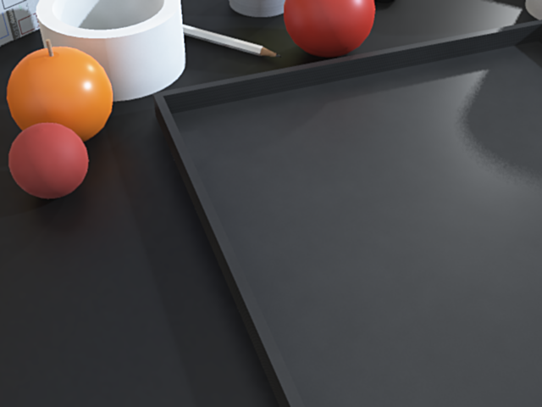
[request] Quick one: depth of the ball seen at (48, 160)? Give it in mm. Digits only.
[reply] 379
[request] How far does point (499, 141) lie from the point of view of this shot? Give it in mm. Digits only.
[reply] 446
[request] distance camera point (290, 8)
Give it in mm. Digits only.
[reply] 499
[request] depth from camera for point (496, 74)
Give it in mm. Digits only.
[reply] 506
[request] How distant is point (371, 260) from the ball seen at (48, 160)? Give it in mm. Digits only.
[reply] 181
[request] how far away is point (496, 74) from point (290, 8)
Give it in mm. Digits only.
[reply] 156
